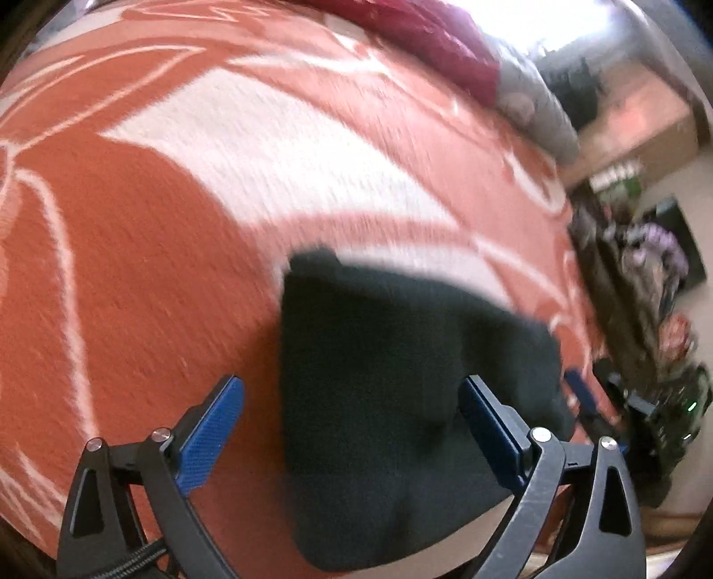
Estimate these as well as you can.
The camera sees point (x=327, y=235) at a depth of 20.8 cm.
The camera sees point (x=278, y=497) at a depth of 13.1 cm.
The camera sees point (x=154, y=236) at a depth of 14.4 cm.
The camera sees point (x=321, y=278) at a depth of 14.1 cm.
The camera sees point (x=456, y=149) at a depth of 38.1 cm.
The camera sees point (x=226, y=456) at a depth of 12.8 cm.
